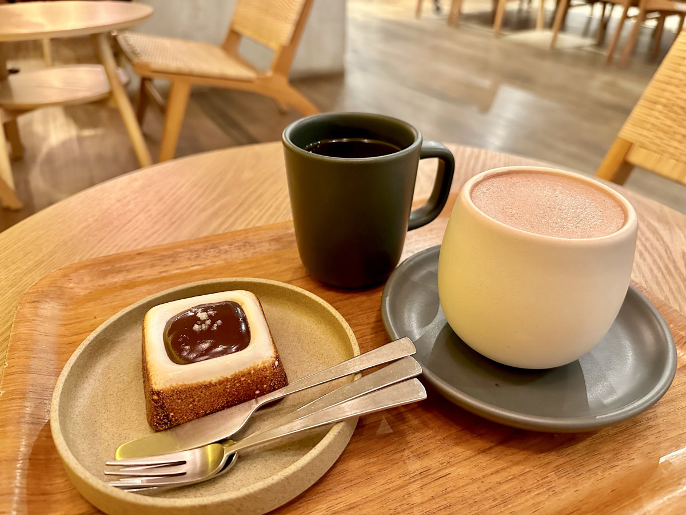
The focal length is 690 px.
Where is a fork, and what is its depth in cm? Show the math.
Position in the image: (229, 451)
Opposite edges: (111, 484), (421, 388)
Apparent span = sqrt((421 - 111)**2 + (484 - 388)**2) = 325 px
Physical span ~ 15.3 cm
Depth = focal length * physical span / apparent span = 690 * 15.3 / 325 = 32.5 cm
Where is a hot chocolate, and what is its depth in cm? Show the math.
Position in the image: (548, 205)
Opposite edges: (471, 192), (625, 218)
Apparent span = sqrt((625 - 471)**2 + (218 - 192)**2) = 156 px
Physical span ~ 8.1 cm
Depth = focal length * physical span / apparent span = 690 * 8.1 / 156 = 35.8 cm
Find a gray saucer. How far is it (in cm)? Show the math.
Position in the image: (534, 391)
Opposite edges: (385, 329), (665, 391)
Apparent span = sqrt((665 - 385)**2 + (391 - 329)**2) = 287 px
Physical span ~ 15.5 cm
Depth = focal length * physical span / apparent span = 690 * 15.5 / 287 = 37.3 cm
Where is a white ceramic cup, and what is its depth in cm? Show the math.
Position in the image: (531, 282)
Opposite edges: (438, 275), (626, 289)
Apparent span = sqrt((626 - 438)**2 + (289 - 275)**2) = 189 px
Physical span ~ 9.4 cm
Depth = focal length * physical span / apparent span = 690 * 9.4 / 189 = 34.3 cm
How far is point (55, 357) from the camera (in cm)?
39.2
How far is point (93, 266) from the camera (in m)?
0.472
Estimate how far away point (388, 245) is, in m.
0.441
